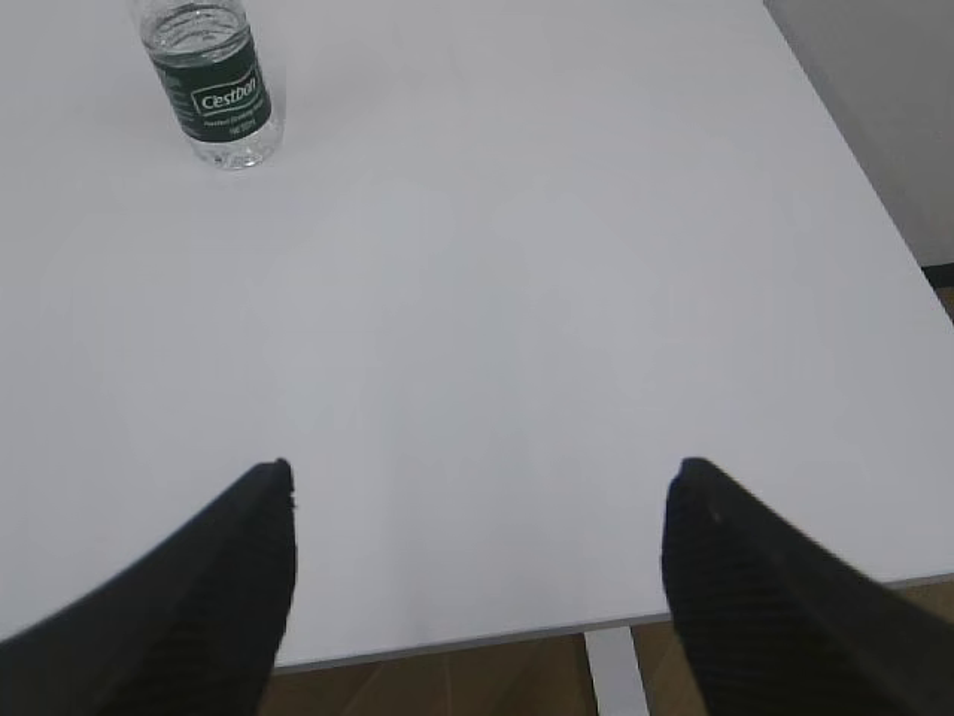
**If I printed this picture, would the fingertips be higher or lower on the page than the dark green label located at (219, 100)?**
Lower.

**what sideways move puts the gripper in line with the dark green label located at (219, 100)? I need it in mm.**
141 mm left.

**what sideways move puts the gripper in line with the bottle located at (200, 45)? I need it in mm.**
143 mm left.

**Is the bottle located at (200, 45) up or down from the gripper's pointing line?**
Up.

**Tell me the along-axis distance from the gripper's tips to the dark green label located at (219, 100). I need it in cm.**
35.2 cm.

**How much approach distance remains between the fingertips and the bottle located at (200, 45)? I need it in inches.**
13.3 in.

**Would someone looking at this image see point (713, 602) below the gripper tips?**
Yes.

